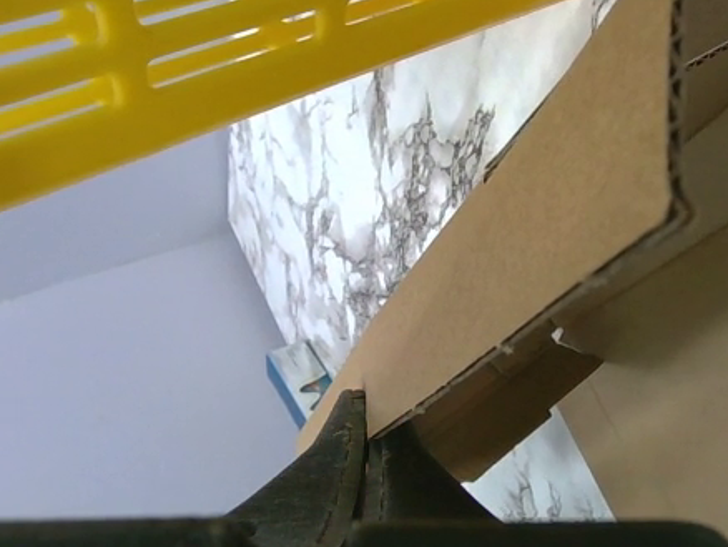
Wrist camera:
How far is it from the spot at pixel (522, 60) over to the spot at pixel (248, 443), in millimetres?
623 mm
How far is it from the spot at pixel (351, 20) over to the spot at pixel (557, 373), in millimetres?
167 mm
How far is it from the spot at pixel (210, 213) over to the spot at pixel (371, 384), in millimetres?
781 mm
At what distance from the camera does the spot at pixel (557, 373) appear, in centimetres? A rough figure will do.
27 cm
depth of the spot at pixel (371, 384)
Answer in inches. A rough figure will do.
5 in
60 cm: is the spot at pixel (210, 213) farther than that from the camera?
yes
